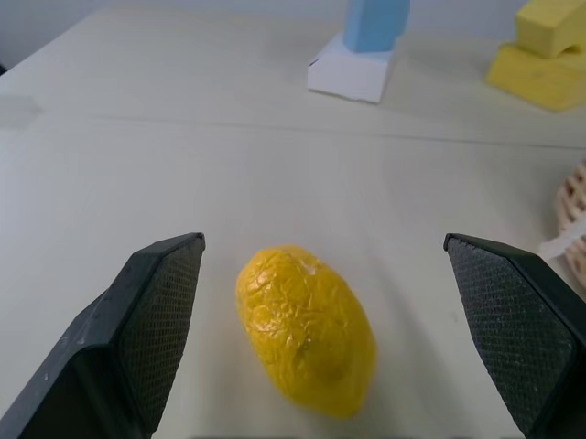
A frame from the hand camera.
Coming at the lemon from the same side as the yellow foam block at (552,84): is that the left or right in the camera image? right
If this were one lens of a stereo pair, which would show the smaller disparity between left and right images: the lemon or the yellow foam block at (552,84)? the yellow foam block
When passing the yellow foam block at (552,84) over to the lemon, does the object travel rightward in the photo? no
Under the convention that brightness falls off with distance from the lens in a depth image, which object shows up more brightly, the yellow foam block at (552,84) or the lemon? the lemon
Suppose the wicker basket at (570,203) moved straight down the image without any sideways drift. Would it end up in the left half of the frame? no
